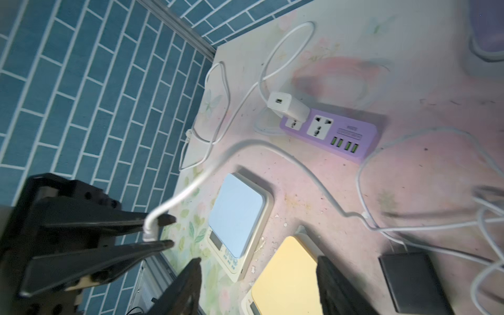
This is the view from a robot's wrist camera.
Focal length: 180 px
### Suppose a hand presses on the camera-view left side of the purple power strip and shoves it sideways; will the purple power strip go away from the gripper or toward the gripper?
away from the gripper

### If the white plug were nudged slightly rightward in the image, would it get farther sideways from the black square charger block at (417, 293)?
no

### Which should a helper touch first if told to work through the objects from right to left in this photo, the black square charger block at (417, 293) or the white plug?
the black square charger block

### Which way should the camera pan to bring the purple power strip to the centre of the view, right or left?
right

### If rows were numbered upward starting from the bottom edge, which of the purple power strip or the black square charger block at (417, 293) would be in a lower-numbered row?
the black square charger block

